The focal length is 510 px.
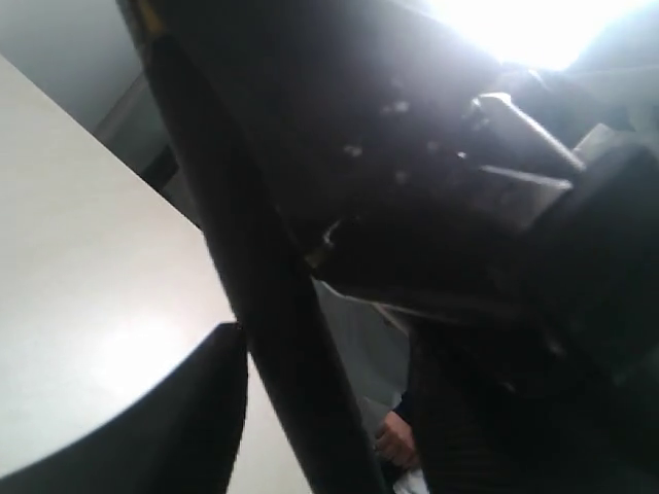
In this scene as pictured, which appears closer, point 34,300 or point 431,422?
point 431,422

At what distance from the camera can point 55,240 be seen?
47.8cm

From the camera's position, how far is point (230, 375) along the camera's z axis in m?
0.097

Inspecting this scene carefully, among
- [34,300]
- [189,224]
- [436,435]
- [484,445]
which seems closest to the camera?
[484,445]

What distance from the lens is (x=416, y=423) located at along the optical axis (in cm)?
10.9

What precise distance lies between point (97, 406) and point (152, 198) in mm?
393

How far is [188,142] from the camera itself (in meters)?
0.096

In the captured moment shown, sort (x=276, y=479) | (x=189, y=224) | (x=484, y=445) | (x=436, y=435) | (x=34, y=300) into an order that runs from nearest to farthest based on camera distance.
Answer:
(x=484, y=445) < (x=436, y=435) < (x=34, y=300) < (x=276, y=479) < (x=189, y=224)

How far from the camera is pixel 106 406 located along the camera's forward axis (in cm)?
37.5

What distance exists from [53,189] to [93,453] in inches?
21.42

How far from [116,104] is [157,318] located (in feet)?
2.719

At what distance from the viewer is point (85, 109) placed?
108.9 centimetres

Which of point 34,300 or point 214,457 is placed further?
point 34,300

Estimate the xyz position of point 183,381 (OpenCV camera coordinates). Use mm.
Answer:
(-25, 27, 87)

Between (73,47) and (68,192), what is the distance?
1.571 ft

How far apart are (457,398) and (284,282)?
0.130 ft

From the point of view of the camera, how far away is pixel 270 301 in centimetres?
10.3

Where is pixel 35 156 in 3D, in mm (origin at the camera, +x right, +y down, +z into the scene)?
(-321, -74, 563)

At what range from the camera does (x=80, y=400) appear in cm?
36.3

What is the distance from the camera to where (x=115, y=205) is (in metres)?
0.617

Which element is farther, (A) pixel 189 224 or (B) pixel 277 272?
(A) pixel 189 224

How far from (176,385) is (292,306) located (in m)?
0.028

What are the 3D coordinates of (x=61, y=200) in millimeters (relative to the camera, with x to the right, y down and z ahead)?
(-279, -25, 537)
